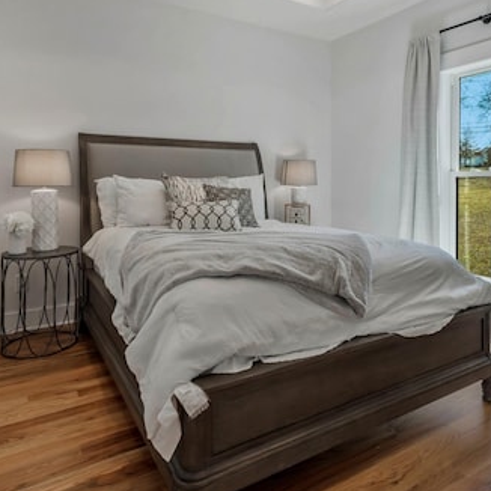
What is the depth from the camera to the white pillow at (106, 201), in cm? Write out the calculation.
Edges: (104, 177), (110, 227)
Actual span parallel to the image plane: about 37.9 cm
Apparent span = sqrt((110 - 104)^2 + (227 - 177)^2) = 50 px
Focal length: about 430 px
Distance = focal length * actual span / apparent span = 430 * 37.9 / 50 = 325.9 cm
